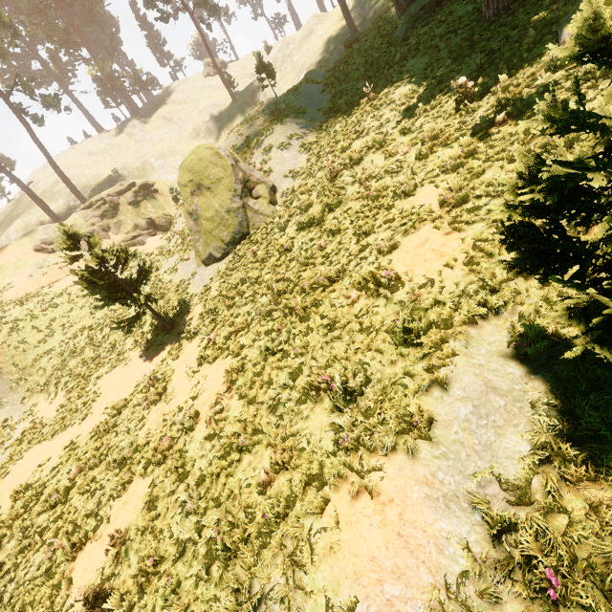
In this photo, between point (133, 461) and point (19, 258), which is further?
point (19, 258)

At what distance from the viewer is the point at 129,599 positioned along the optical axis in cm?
541

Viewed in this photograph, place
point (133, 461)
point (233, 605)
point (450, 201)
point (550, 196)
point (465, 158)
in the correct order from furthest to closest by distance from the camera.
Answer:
point (133, 461)
point (465, 158)
point (450, 201)
point (233, 605)
point (550, 196)

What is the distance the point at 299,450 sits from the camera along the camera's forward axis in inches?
196

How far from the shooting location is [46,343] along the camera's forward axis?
19500 millimetres

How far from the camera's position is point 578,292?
2482mm

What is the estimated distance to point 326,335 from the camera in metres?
6.57

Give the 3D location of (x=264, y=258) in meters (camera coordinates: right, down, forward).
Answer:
(-1.65, -1.88, 12.17)

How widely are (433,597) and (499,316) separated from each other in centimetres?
356

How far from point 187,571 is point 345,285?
619 cm

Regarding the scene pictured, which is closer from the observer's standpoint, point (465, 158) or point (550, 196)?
point (550, 196)

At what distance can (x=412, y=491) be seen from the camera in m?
3.69

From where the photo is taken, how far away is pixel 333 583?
11.6 feet

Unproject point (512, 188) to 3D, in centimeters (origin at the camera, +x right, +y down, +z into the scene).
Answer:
(186, -106, 276)

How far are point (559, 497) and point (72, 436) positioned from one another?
14854 mm

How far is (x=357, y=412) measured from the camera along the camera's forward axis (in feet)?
15.6

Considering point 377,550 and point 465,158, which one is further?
point 465,158

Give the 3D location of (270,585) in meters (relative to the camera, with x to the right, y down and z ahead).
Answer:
(-0.47, 3.69, 4.04)

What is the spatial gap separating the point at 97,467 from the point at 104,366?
8686 millimetres

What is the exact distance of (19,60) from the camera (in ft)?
244

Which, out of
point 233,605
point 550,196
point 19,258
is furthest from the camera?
point 19,258

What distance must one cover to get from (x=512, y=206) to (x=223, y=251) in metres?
13.7

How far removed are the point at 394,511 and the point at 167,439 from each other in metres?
6.45
